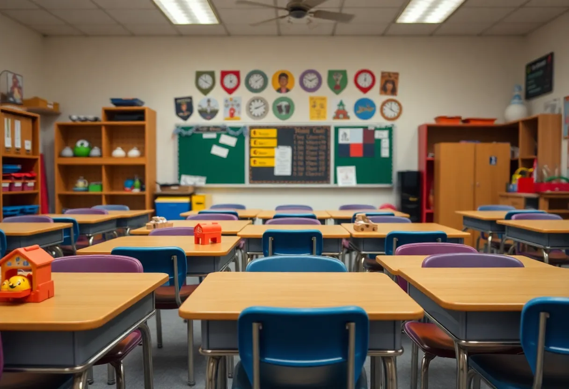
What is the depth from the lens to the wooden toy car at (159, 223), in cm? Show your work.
Opposite edges: (145, 226), (172, 222)
Actual size parallel to the image plane ≈ 22.4 cm
Size in pixels = √((172 - 145)² + (226 - 222)²) = 27 px
Focal length ≈ 400 px
Depth = focal length × actual size / size in pixels = 400 × 22.4 / 27 = 331.9 cm
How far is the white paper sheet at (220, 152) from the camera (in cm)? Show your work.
Opposite edges: (211, 148), (228, 154)
Actual size parallel to the image plane ≈ 29.5 cm
Size in pixels = √((228 - 211)² + (154 - 148)²) = 18 px
Depth = focal length × actual size / size in pixels = 400 × 29.5 / 18 = 655.6 cm
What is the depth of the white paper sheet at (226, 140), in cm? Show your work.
Opposite edges: (219, 138), (236, 142)
Actual size parallel to the image plane ≈ 29.1 cm
Size in pixels = √((236 - 219)² + (142 - 138)²) = 17 px
Depth = focal length × actual size / size in pixels = 400 × 29.1 / 17 = 684.7 cm
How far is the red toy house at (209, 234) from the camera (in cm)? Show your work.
Opposite edges: (193, 233), (221, 233)
Actual size parallel to the image plane ≈ 17.6 cm
Size in pixels = 221 - 193 = 28 px
Depth = focal length × actual size / size in pixels = 400 × 17.6 / 28 = 251.4 cm
